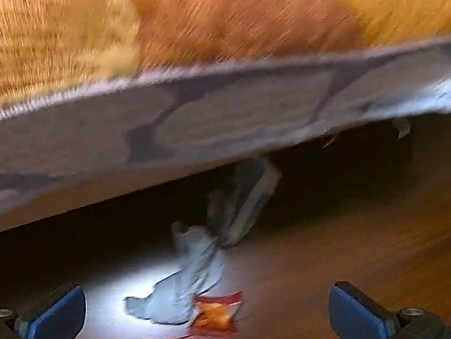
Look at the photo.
Prompt: Is the grey packet more than 0.1 metres in width? Write 1 for yes and 0 for no.
Response: 0

Prompt: Is the grey packet down or up from the small orange wrapper, going by the image?
Response: up

Prompt: In the image, to move the grey packet to the crumpled grey-blue tissue, is the direction down or up?
Response: down

